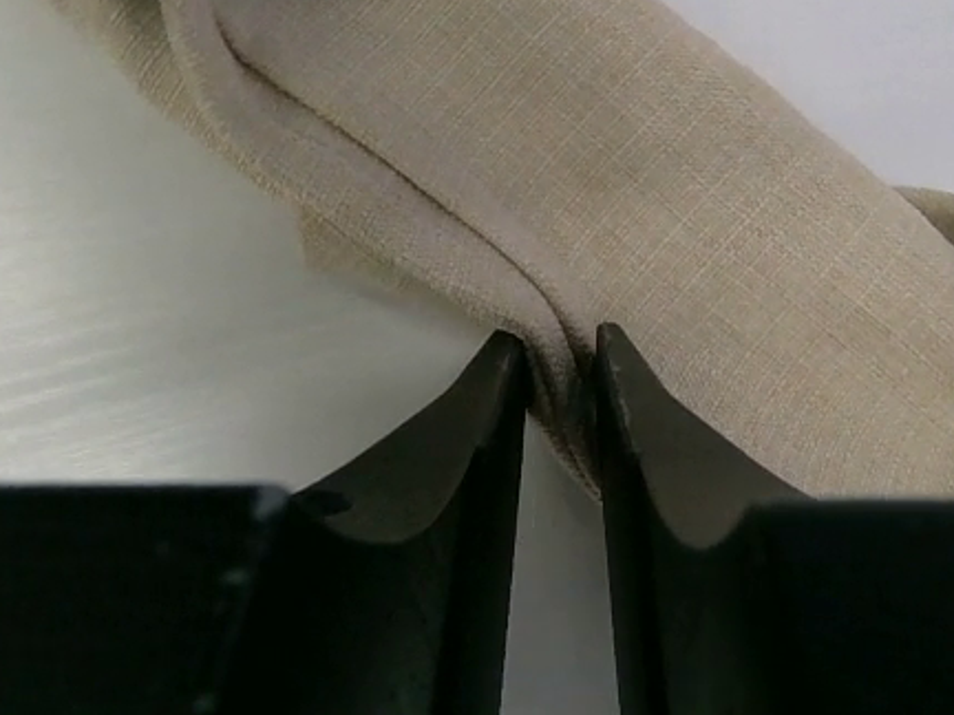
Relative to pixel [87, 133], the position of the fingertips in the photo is lower.
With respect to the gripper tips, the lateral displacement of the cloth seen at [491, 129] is 12mm to the left.
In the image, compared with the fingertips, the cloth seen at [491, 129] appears higher.
